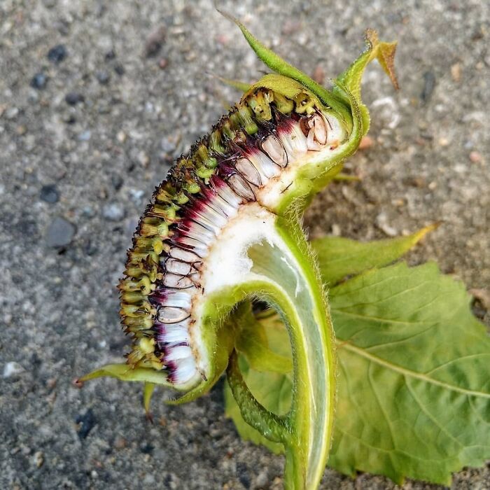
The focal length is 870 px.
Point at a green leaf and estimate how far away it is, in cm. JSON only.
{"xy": [360, 253], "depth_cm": 27.4}
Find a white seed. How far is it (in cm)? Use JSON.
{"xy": [210, 215], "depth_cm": 23.9}
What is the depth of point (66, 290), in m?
0.308
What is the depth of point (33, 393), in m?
0.306
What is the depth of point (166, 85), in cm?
31.5
